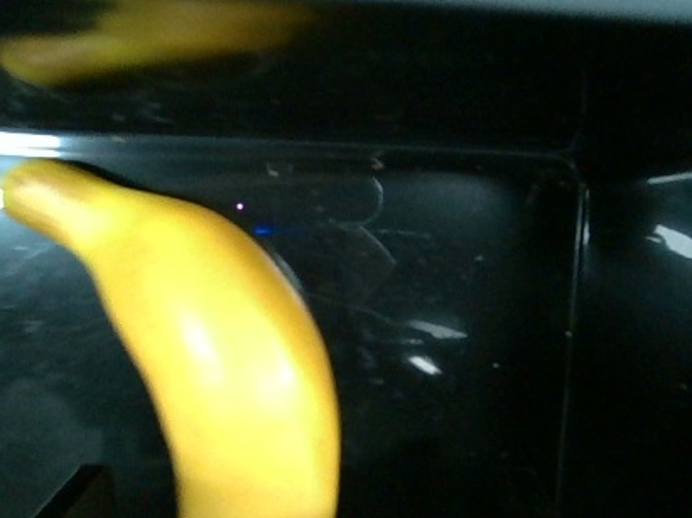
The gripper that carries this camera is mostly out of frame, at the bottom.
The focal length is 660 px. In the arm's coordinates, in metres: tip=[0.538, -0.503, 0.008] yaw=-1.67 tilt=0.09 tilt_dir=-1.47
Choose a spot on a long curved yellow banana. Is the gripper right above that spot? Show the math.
Long curved yellow banana: at (220, 336)
Spot straight below the gripper: (306, 505)
Gap right in the picture ~ -0.016 m
Gap up in the picture ~ 0.050 m
Picture right, in the arm's axes = (cos(yaw), sin(yaw)) = (cos(-1.67), sin(-1.67)) = (-0.099, -0.995)
Picture up, in the arm's axes = (-sin(yaw), cos(yaw)) = (0.995, -0.099)
Move = gap right * picture right + gap up * picture up = -0.016 * (-0.099, -0.995) + 0.050 * (0.995, -0.099) = (0.051, 0.011) m
Target = tip + move = (0.538, -0.503) + (0.051, 0.011) = (0.589, -0.492) m
Distance to move = sqrt(0.051**2 + 0.011**2) = 0.052 m
Lined up (within 0.02 m)? 0.052 >= 0.02, so no
